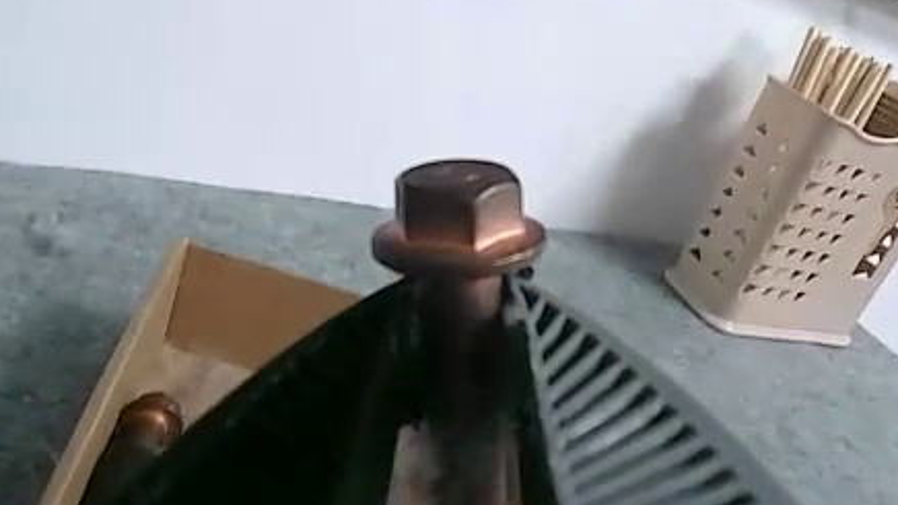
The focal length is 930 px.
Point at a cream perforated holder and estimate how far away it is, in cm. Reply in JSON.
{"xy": [818, 205], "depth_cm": 62.7}
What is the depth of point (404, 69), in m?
0.565
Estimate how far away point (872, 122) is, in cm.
67.9
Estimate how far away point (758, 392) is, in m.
0.565
